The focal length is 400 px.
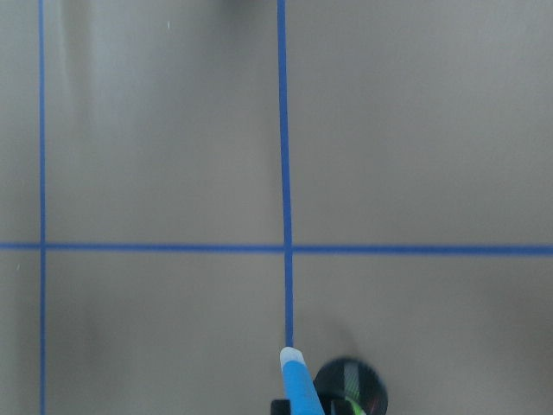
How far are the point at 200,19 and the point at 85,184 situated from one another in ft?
0.893

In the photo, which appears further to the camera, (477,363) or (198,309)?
(198,309)

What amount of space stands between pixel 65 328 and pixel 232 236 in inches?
11.49

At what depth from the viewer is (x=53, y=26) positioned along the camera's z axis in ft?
1.897

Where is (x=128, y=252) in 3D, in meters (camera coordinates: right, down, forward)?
(-0.199, 0.061, 0.535)

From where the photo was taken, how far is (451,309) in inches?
16.16

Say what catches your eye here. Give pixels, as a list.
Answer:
- blue pen (299, 385)

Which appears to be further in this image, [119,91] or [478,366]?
[119,91]

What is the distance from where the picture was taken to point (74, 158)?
561 mm

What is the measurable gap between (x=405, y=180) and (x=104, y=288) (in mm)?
416

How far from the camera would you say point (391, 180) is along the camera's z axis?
432 millimetres

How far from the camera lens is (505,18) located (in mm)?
400

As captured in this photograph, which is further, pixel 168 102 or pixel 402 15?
pixel 168 102

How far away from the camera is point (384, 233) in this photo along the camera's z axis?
433 mm

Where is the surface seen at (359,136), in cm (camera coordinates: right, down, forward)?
(9.2, -7.8, 44.3)

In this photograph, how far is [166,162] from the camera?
0.518m

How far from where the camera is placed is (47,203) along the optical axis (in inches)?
22.65

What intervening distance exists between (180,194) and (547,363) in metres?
0.438
